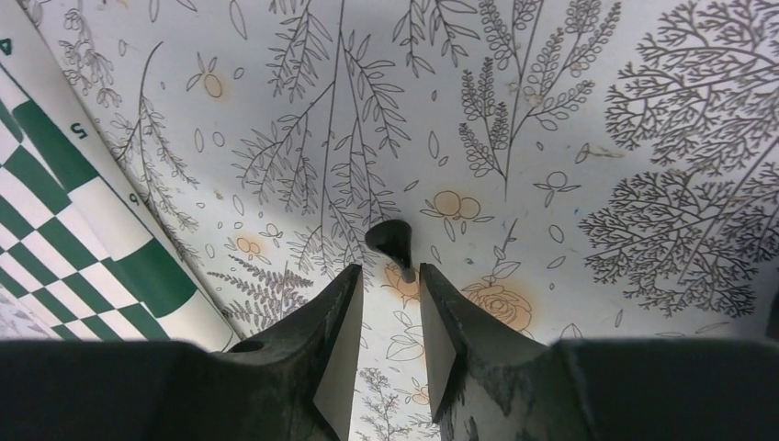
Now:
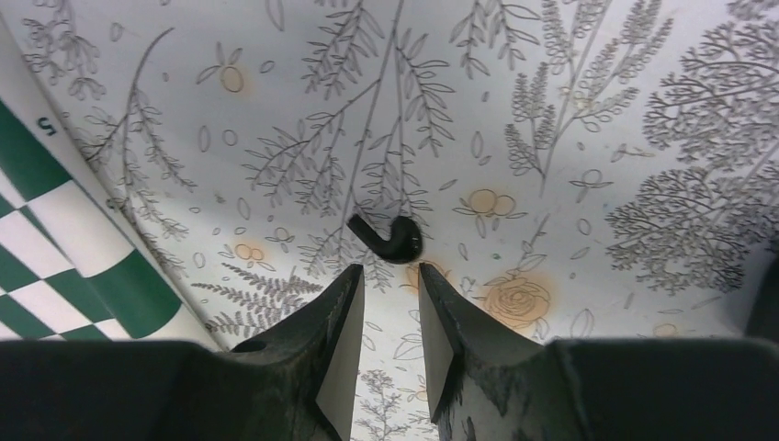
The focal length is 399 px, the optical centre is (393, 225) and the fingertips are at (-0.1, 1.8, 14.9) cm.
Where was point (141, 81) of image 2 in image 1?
[145, 89]
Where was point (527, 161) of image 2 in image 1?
[486, 162]
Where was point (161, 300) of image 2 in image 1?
[176, 286]
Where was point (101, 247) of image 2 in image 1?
[124, 235]
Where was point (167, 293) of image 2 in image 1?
[184, 280]
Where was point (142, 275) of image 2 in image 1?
[160, 261]
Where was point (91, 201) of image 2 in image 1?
[115, 195]
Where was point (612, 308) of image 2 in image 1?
[601, 325]
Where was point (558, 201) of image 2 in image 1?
[524, 205]
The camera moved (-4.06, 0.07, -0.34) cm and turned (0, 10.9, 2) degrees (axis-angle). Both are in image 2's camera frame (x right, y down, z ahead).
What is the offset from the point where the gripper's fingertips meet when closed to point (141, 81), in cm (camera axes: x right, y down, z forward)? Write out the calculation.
Same point in image 1: (145, 89)
Lens distortion: small
Corrected for the turn = (145, 89) rotated by (0, -10.9, -2) degrees = (18, 79)
Parallax in x = 18 − 141 = -123 px
Pixels from centre = 18 − 393 = -375 px
Depth = (focal length × move right − pixels from centre × move ahead) ÷ parallax = (399 × (-4.06) − (-375) × (-0.34)) ÷ (-123) = (-1619.94 − 127.5) ÷ (-123) = -1747.44 ÷ (-123) = 14.2 cm
Right of the camera ≈ -9.1 cm
Down from the camera ≈ -5.2 cm
Offset = (right, down, depth) − fingertips = (-9.1, -5.2, 14.2) − (-0.1, 1.8, 14.9) = (-9.0, -7.0, -0.7) cm
If I closed now, would that point be between the fingertips? no
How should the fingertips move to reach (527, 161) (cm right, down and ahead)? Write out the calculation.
Same point in image 1: (486, 162)
Lens distortion: small
Corrected for the turn = (486, 162) rotated by (0, -10.9, -2) degrees = (406, 162)
Parallax in x = 406 − 527 = -121 px
Pixels from centre = 406 − 393 = 13 px
Depth = (focal length × move right − pixels from centre × move ahead) ÷ parallax = (399 × (-4.06) − 13 × (-0.34)) ÷ (-121) = (-1619.94 − (-4.42)) ÷ (-121) = -1615.52 ÷ (-121) = 13.4 cm
Right of the camera = (x − centre x) × depth ÷ focal length = (527 − 393) × 13.4 ÷ 399 = 4.5 cm
Down from the camera = (y − centre y) × depth ÷ focal length = (161 − 225) × 13.4 ÷ 399 = -2.1 cm
Offset = (right, down, depth) − fingertips = (4.5, -2.1, 13.4) − (-0.1, 1.8, 14.9) = (4.6, -3.9, -1.5) cm
If I closed now, would that point be between the fingertips? no
